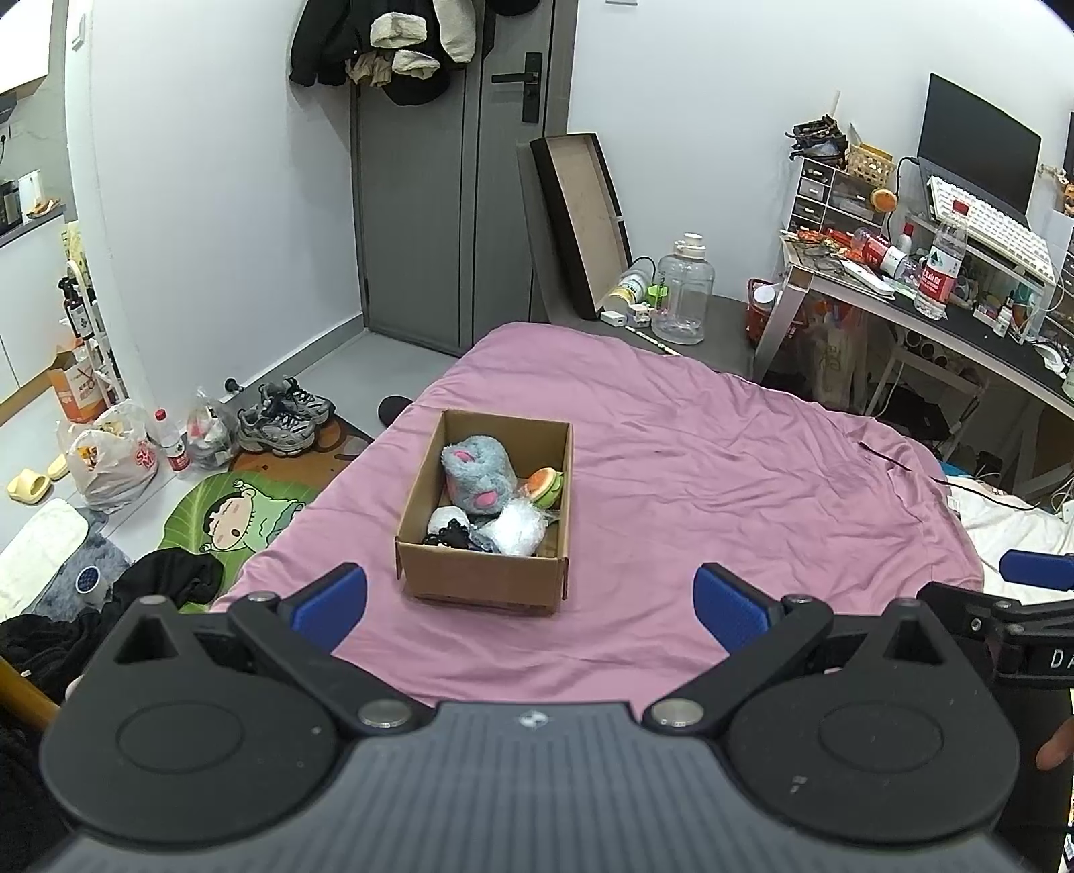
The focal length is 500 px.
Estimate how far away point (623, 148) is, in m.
1.144
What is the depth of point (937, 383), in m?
1.048
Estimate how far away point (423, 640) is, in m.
0.460
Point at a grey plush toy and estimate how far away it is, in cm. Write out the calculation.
Position in the image: (482, 483)
Opposite edges: (448, 489), (510, 465)
Span in pixels = √((510 - 448)² + (489 - 465)²) = 66 px
Actual span ≈ 7.5 cm
Depth = focal length × actual span / span in pixels = 500 × 7.5 / 66 = 56.8 cm
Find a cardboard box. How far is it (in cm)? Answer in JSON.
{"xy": [531, 586], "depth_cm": 45.7}
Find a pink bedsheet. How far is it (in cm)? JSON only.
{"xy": [695, 465], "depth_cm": 67.1}
